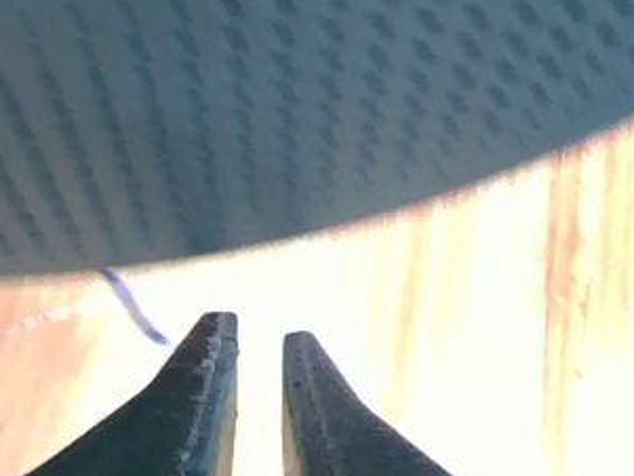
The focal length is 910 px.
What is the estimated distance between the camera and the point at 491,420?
0.311 m

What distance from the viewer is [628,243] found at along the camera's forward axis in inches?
14.65

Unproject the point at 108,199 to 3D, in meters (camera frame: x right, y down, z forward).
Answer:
(-0.025, -0.005, 0.108)

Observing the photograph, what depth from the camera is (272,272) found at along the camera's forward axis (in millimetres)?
297

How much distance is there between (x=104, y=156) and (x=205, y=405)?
3.1cm

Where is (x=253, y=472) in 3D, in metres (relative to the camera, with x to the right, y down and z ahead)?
(-0.019, 0.069, 0.268)

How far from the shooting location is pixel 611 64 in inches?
3.78

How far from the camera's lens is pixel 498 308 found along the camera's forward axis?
33.1cm

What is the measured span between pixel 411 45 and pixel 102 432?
0.169 ft

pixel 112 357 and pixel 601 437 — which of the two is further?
pixel 601 437

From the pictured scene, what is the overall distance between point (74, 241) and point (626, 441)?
0.883 ft

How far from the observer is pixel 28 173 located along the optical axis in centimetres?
10.0

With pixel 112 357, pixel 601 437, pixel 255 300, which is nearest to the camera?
pixel 112 357

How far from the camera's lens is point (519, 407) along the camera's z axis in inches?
12.53

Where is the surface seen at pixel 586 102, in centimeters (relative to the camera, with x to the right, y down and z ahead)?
(2.9, -1.5, 10.2)

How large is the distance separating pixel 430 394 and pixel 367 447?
216 mm

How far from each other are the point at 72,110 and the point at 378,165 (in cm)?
3.6

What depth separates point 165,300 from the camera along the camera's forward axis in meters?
0.277

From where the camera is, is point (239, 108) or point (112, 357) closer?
point (239, 108)

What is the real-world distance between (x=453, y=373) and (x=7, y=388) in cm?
14.7

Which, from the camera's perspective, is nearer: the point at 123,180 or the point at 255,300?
the point at 123,180

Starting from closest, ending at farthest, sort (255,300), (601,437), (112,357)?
(112,357)
(255,300)
(601,437)

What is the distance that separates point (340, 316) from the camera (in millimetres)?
301
